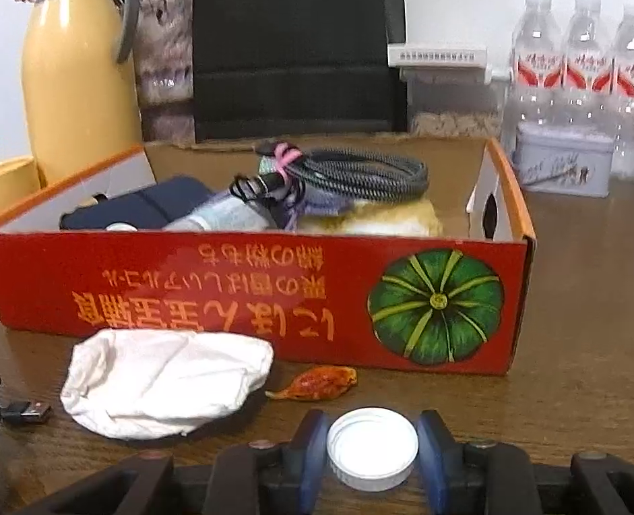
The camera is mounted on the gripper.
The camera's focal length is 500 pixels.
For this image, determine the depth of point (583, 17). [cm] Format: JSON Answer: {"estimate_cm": 49.9}
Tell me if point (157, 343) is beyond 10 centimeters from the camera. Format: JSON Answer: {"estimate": true}
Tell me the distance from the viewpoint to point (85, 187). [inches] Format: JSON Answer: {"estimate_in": 15.2}
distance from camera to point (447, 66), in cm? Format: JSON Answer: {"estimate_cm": 46.1}
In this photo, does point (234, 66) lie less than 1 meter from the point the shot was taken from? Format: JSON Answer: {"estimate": true}
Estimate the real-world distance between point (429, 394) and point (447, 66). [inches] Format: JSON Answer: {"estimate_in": 14.1}
